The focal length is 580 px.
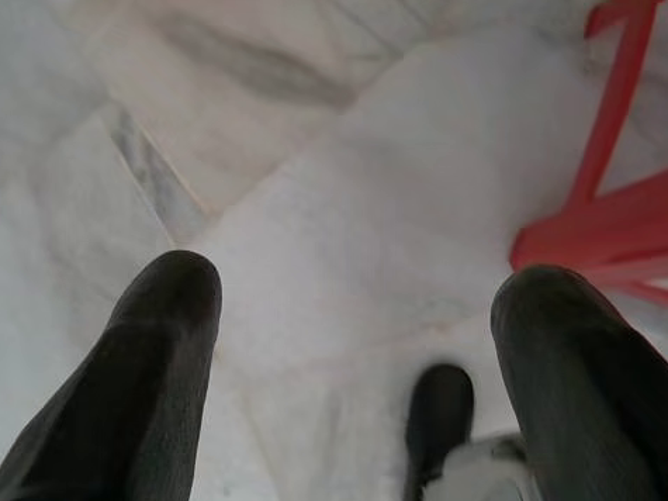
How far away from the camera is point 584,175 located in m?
0.559

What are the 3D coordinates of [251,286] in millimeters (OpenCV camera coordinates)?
(-100, 42, 678)

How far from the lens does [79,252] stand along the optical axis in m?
0.691

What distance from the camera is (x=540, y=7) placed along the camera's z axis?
0.698 meters

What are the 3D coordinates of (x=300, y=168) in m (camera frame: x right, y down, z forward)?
(-0.042, -0.099, 0.689)

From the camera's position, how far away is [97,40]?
714 mm

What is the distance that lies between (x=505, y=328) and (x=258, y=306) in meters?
0.589

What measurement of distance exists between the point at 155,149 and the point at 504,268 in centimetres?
44.0

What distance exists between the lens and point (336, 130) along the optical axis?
69.2 cm

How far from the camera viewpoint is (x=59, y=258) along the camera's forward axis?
2.269 ft

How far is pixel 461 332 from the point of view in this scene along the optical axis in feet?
2.175

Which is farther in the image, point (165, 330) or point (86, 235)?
point (86, 235)

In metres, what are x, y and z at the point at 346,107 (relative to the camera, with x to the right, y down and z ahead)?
(0.014, -0.172, 0.694)

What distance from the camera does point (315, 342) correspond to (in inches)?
26.32

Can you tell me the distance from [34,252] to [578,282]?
2.386 ft

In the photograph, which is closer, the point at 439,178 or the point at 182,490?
the point at 182,490

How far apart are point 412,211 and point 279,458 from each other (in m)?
0.328

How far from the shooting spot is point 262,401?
0.665m

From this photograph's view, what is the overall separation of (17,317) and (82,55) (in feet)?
1.105

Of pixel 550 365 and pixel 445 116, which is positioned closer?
pixel 550 365

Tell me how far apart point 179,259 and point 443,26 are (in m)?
0.676
